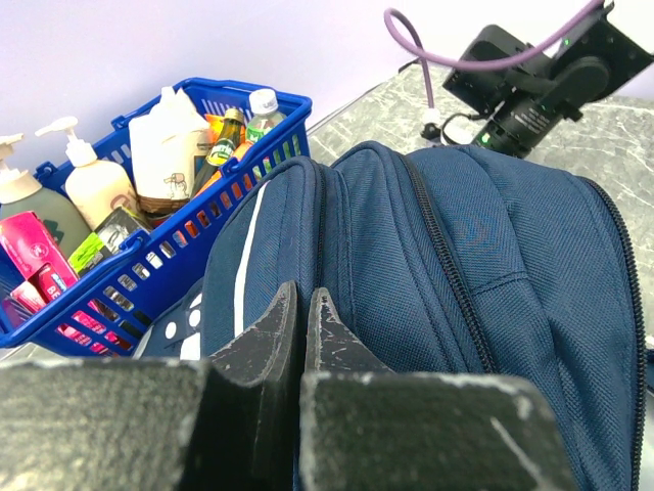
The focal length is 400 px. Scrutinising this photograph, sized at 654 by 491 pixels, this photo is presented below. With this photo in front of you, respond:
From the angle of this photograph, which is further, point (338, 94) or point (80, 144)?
point (338, 94)

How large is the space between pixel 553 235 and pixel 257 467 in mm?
132

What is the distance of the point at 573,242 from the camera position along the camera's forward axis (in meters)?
0.143

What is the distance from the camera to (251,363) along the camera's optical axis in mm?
78

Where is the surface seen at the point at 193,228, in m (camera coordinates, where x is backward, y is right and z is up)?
(-0.420, -0.139, 0.020)

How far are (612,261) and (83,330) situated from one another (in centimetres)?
40.6

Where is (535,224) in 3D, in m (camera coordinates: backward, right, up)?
(-0.149, 0.079, 0.009)

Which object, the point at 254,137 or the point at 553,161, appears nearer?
the point at 254,137

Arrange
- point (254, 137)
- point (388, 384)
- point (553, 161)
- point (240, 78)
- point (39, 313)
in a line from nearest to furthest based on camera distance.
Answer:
point (388, 384), point (39, 313), point (254, 137), point (553, 161), point (240, 78)

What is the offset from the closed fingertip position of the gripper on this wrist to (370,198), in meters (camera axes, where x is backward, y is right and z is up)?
(-0.027, 0.026, 0.039)

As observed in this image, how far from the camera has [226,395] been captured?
0.041 m

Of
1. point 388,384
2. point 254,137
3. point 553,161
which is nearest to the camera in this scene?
point 388,384

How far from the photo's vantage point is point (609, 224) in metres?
0.145

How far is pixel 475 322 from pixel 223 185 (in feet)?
1.080

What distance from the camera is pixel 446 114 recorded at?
0.749 metres

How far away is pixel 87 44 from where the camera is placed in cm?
53.6

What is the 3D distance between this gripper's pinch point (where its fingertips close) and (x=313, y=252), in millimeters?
16

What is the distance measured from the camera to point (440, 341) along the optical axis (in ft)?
0.432

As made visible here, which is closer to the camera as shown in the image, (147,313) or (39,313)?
(39,313)

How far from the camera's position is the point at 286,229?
0.171 meters

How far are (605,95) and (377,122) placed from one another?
48.2 centimetres

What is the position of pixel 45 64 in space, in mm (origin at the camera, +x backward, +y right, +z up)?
(-515, -365, 238)

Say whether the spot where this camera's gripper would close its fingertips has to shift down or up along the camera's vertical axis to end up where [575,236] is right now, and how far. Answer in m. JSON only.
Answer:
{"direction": "up", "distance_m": 0.022}

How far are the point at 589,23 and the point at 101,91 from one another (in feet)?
1.951

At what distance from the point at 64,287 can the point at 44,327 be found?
67 millimetres

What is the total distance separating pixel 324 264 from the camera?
15.7 cm

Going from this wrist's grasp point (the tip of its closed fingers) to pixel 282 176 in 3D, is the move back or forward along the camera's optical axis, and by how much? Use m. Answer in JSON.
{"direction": "forward", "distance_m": 0.061}
